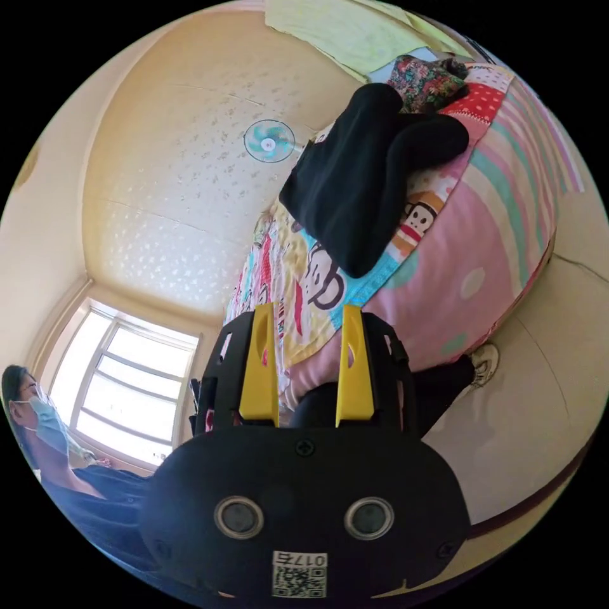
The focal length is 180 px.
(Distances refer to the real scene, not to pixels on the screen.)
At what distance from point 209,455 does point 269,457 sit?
0.064 feet

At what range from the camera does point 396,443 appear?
4.3 centimetres

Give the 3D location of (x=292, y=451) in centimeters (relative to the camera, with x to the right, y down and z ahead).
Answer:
(-0.4, 4.2, 4.3)

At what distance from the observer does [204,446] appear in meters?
0.042

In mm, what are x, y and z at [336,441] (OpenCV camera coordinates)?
(10, 40, 45)

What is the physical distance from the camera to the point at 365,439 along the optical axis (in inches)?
1.78

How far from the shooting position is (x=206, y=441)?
0.043m

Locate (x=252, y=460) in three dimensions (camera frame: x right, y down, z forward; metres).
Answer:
(-0.015, 0.044, 0.040)

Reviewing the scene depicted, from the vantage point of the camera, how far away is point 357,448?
43 millimetres

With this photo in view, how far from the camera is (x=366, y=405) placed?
2.43 inches

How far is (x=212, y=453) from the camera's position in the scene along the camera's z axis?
0.133 ft

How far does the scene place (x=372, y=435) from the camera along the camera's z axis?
0.046 meters

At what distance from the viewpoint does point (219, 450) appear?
41mm
